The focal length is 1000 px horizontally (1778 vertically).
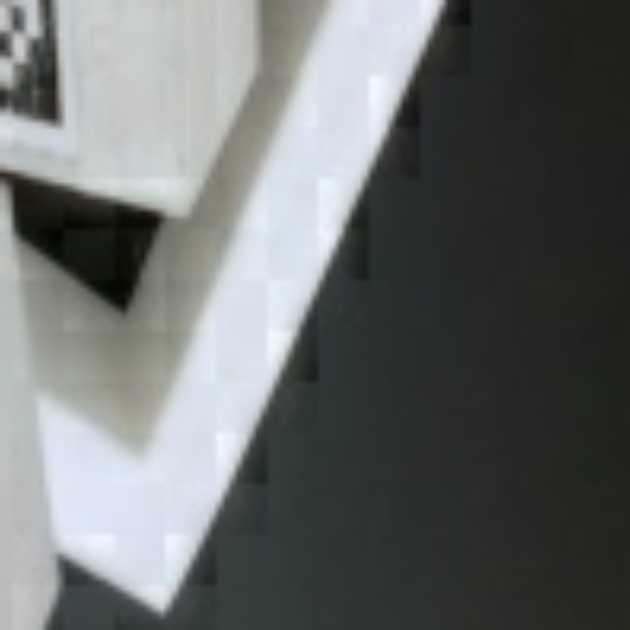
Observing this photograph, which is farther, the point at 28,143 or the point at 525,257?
the point at 525,257

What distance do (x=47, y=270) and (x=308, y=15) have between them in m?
0.070

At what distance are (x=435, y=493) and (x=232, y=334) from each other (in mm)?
94

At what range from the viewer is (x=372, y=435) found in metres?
0.267

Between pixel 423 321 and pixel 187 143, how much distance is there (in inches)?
5.19

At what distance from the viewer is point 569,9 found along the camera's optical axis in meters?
0.241

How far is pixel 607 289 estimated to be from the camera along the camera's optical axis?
0.273m

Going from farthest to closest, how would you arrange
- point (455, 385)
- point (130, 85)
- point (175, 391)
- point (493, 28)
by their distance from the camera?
point (455, 385) → point (493, 28) → point (175, 391) → point (130, 85)

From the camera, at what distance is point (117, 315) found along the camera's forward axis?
22.9 centimetres

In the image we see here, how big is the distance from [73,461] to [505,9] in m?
0.113

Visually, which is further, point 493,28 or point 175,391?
point 493,28

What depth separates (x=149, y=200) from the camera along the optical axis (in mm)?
139

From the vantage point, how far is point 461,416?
10.79 inches

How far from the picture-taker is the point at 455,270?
0.842 feet

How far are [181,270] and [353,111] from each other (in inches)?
1.70

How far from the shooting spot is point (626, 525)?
1.007 feet

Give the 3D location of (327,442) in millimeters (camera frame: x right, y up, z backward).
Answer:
(3, -19, -264)

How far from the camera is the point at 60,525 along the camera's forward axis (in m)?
0.209

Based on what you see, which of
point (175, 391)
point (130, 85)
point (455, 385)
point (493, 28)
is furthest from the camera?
point (455, 385)

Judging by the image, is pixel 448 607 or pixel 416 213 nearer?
pixel 416 213

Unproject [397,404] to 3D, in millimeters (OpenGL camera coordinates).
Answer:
(21, -13, -266)

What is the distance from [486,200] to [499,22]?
27 mm

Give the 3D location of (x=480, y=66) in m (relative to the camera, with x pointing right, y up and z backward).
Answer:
(0.038, 0.032, -0.239)
